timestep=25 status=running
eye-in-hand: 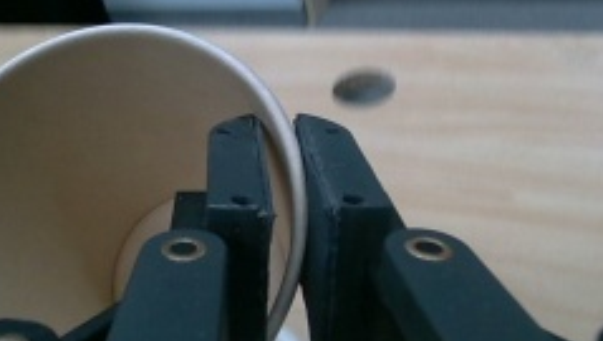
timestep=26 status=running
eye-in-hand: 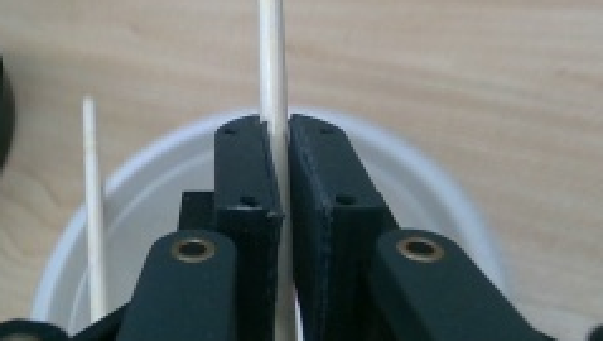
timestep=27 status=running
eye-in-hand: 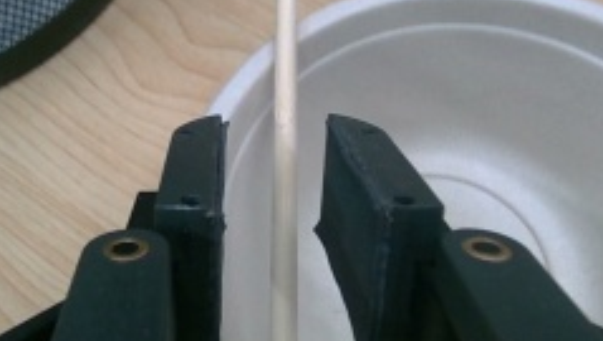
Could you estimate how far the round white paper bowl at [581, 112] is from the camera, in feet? ~0.5 feet
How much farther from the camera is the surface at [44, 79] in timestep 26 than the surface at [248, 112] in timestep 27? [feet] 0.5 feet
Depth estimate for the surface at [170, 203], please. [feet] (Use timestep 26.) ~0.6 feet
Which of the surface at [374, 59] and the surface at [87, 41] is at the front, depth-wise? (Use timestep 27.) The surface at [374, 59]
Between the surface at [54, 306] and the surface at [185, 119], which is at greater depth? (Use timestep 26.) The surface at [185, 119]
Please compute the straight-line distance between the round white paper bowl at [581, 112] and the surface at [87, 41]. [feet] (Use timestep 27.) ~0.6 feet
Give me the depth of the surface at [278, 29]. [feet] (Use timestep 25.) ~5.9 feet
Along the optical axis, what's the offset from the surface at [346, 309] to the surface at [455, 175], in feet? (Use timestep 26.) ~0.5 feet
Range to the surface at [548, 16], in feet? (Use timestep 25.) ~5.1 feet
